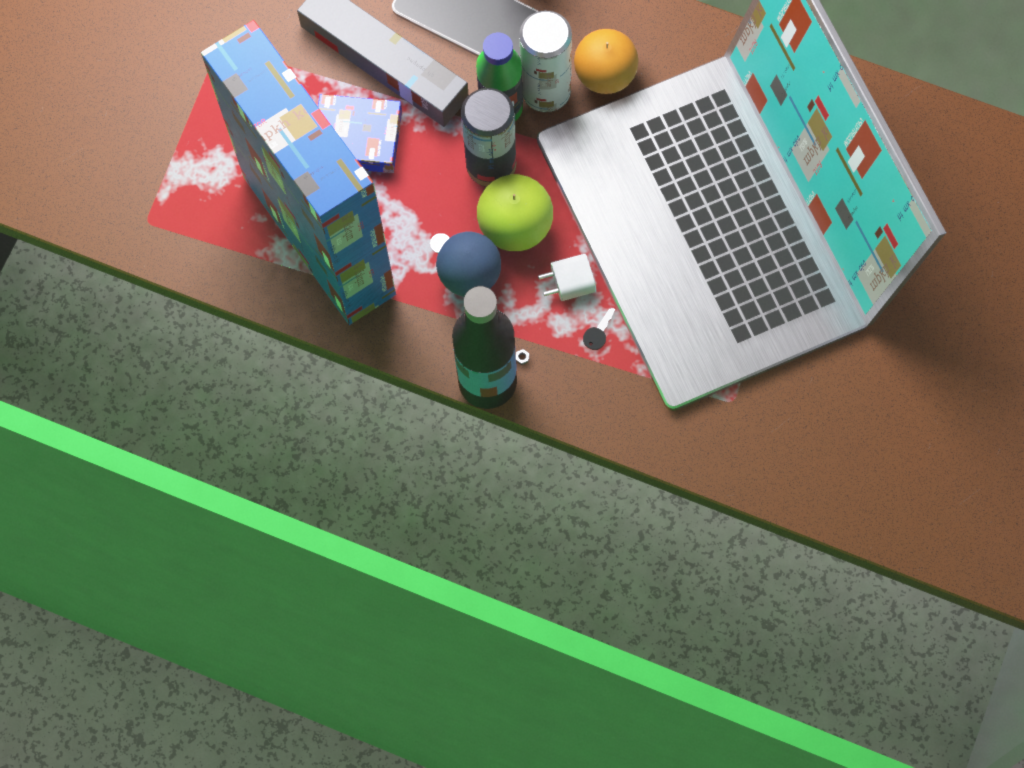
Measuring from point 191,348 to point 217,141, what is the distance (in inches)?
34.58

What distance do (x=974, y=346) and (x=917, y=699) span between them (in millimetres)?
888

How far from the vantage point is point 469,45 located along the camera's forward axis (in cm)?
226.7

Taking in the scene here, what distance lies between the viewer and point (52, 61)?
2.280m

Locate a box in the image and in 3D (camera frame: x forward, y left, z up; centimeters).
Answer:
(385, 56), at (223.0, 13.3, 34.6)

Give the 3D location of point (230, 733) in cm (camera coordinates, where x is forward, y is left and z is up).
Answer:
(290.9, 38.7, -48.1)

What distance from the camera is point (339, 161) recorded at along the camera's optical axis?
192.1cm

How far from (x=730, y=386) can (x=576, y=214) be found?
0.796 feet

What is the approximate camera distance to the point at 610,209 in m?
2.200

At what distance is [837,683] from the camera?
2914mm

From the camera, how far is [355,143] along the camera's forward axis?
221.4 cm

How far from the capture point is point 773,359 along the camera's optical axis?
2145 mm

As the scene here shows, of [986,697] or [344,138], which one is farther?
[986,697]

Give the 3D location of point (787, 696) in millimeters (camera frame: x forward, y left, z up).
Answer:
(2910, -379, -430)

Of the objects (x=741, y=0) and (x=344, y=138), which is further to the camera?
(x=741, y=0)

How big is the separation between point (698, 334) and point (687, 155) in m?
0.199

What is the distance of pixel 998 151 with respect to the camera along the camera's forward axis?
7.302 ft

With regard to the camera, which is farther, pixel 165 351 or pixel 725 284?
pixel 165 351
